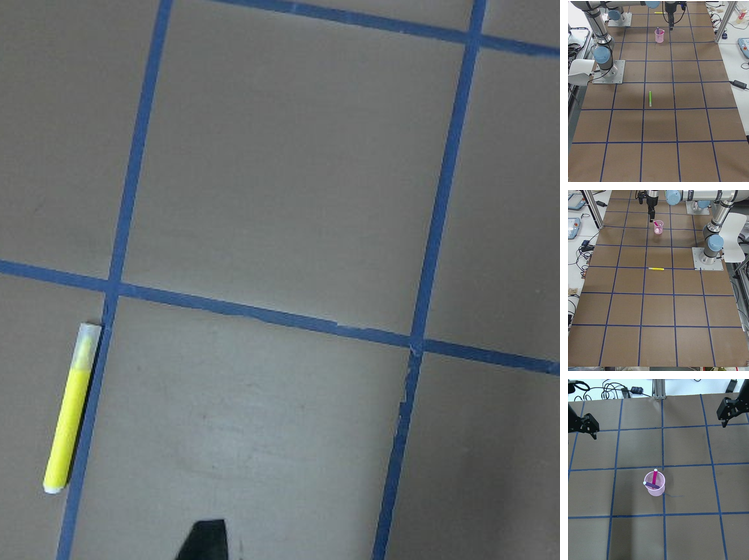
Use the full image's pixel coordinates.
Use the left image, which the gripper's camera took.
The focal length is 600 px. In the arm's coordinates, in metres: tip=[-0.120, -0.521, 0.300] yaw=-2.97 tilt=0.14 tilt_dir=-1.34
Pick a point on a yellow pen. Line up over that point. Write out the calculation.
Yellow pen: pixel (72, 409)
Where the gripper would land: (385, 400)
Offset right in the picture ≈ -0.239 m
Offset up in the picture ≈ -0.002 m
Picture right, in the arm's axes = (cos(yaw), sin(yaw)) = (cos(-2.97), sin(-2.97)) = (-0.985, -0.171)
Picture up, in the arm's axes = (-sin(yaw), cos(yaw)) = (0.171, -0.985)
Move = offset right * picture right + offset up * picture up = -0.239 * (-0.985, -0.171) + (-0.002) * (0.171, -0.985) = (0.235, 0.043) m
Goal = tip + move = (-0.120, -0.521) + (0.235, 0.043) = (0.115, -0.478) m
Distance to move = sqrt(0.235^2 + 0.043^2) = 0.239 m
Already lined up (within 0.02 m)? 0.239 >= 0.02, so no
